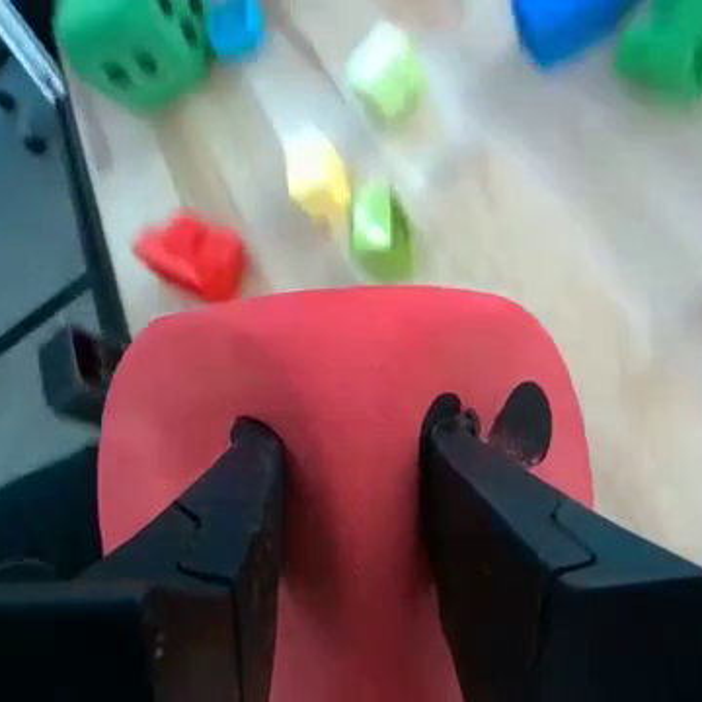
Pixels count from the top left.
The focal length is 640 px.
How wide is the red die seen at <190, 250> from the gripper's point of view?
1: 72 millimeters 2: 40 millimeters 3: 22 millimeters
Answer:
2
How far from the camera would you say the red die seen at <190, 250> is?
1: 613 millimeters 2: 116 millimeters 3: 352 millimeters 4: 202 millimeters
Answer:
3
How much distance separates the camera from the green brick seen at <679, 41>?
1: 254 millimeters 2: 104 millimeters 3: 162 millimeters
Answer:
1
